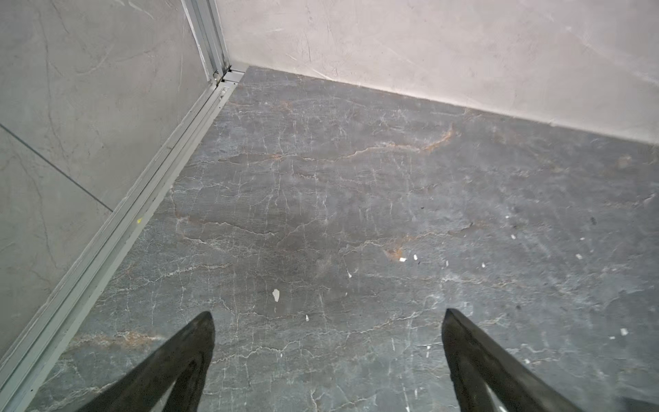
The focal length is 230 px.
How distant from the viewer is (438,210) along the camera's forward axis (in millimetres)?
273

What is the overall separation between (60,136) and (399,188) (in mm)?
354

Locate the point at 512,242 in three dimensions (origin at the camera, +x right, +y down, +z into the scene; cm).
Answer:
(20.7, 4.9, 26.0)

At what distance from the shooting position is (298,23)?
362 mm

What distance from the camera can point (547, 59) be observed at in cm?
34.1

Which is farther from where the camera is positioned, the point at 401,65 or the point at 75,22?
the point at 401,65

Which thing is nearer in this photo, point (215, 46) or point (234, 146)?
point (234, 146)

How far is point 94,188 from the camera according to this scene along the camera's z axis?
25.8 centimetres

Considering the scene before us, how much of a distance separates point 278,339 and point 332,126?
253 millimetres

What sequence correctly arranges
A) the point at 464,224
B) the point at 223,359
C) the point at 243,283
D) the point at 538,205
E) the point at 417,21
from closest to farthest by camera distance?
the point at 223,359
the point at 243,283
the point at 464,224
the point at 538,205
the point at 417,21

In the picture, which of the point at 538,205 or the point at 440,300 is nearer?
the point at 440,300

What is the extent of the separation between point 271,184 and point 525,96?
439 mm

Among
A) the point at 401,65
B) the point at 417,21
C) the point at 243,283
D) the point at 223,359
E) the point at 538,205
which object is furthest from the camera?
the point at 401,65

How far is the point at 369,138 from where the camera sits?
327 mm

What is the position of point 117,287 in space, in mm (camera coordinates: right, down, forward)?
(-187, 76, 203)

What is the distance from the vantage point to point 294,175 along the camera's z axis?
0.283 m

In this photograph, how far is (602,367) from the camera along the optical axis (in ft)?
0.666

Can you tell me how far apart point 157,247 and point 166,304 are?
0.055 meters

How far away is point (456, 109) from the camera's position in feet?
1.250

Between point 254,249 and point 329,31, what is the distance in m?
0.329

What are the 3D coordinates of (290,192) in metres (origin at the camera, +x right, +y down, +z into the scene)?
(-0.045, -0.004, 0.270)

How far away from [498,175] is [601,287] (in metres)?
0.147

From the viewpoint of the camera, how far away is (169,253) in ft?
0.731
